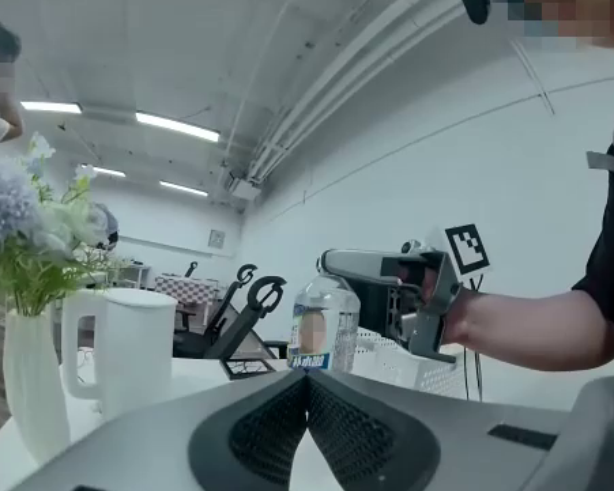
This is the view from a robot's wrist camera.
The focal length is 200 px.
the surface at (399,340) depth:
21.3 cm
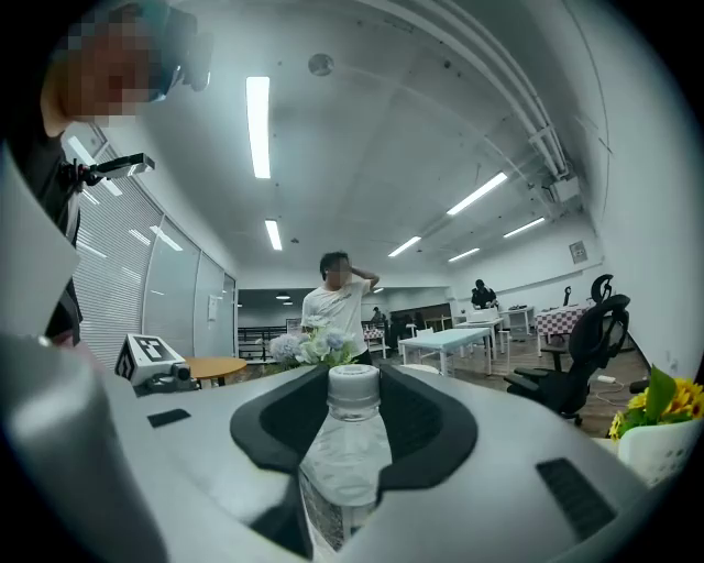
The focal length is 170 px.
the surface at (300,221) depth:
422.6 cm
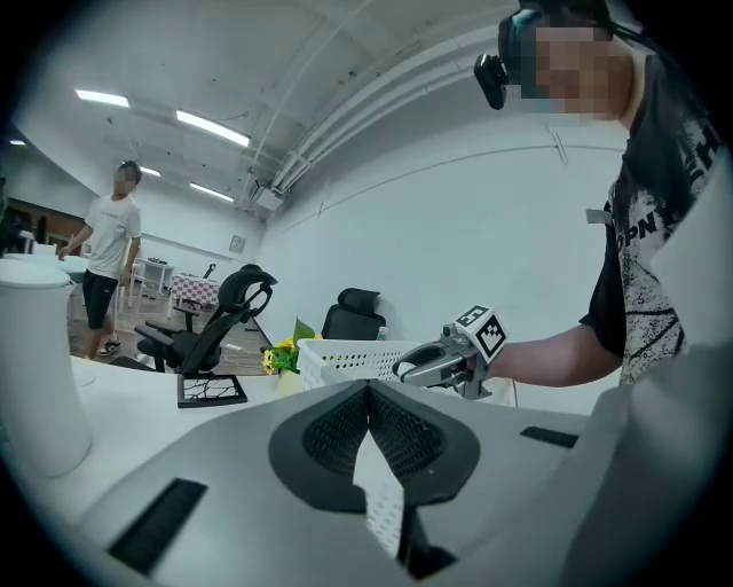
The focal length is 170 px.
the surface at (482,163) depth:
83.3 cm
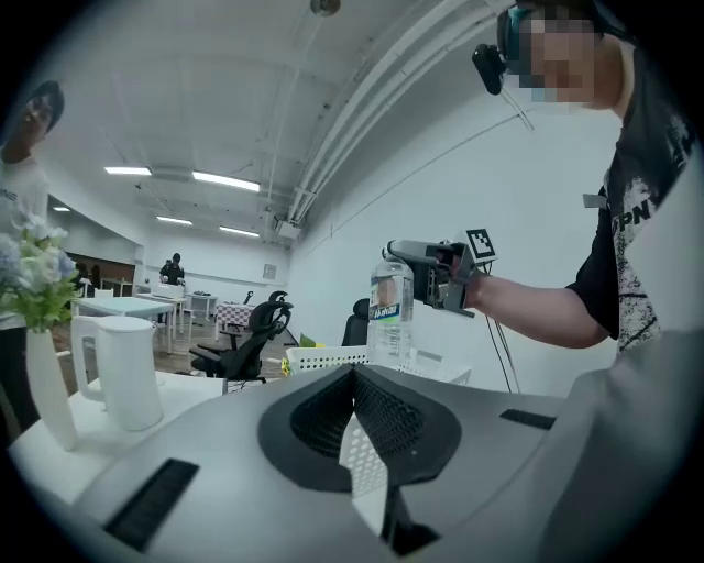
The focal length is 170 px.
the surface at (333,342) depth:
202.6 cm
